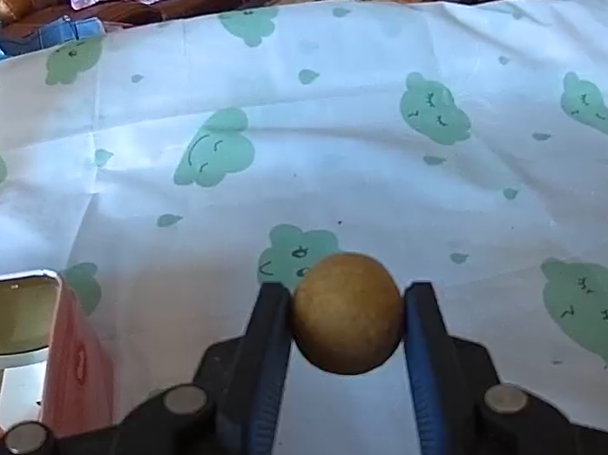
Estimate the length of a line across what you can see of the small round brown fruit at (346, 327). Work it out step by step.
Real span ≈ 2.6 cm
Endpoints: (345, 375), (350, 253)
Span in the image = √((350 - 345)² + (375 - 253)²) = 122 px
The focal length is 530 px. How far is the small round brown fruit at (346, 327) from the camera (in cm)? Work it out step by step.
Depth = focal length × real span / span in the image = 530 × 2.6 / 122 = 11.3 cm
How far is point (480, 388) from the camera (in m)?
0.08
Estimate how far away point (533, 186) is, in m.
0.28
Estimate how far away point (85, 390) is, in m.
0.15
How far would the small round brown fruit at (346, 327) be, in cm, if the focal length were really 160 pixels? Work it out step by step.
Depth = focal length × real span / span in the image = 160 × 2.6 / 122 = 3.4 cm
